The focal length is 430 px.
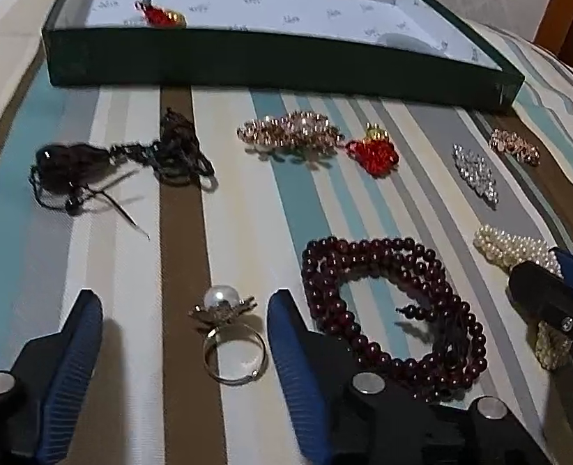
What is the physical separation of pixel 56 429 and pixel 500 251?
187 mm

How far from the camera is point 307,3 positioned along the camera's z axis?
1.179ft

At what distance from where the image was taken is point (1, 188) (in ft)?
0.469

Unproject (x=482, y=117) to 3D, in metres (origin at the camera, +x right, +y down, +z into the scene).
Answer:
(0.148, -0.078, 0.285)

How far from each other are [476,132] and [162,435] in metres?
0.260

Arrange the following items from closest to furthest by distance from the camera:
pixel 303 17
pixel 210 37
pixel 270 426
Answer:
pixel 270 426
pixel 210 37
pixel 303 17

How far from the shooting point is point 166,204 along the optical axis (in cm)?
16.0

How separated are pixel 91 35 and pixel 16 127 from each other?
0.060 metres

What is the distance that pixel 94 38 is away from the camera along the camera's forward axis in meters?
0.182

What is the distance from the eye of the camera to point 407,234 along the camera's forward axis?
183 mm

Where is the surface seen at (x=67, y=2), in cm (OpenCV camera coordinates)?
(-13.8, -15.2, 22.5)

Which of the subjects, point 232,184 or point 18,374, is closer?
point 18,374

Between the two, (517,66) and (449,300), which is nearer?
(449,300)

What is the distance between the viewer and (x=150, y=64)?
204 mm

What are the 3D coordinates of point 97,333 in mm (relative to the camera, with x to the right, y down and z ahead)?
(-51, 29, 109)

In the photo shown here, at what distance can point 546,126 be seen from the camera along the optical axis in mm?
313

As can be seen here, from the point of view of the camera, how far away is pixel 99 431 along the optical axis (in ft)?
0.329

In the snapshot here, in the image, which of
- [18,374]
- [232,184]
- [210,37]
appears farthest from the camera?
[210,37]

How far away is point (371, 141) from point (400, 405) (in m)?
0.152

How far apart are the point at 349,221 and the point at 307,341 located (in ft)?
0.297

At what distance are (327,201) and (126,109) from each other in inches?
4.23

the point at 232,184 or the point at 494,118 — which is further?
the point at 494,118

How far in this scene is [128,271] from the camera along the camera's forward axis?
13.7 cm
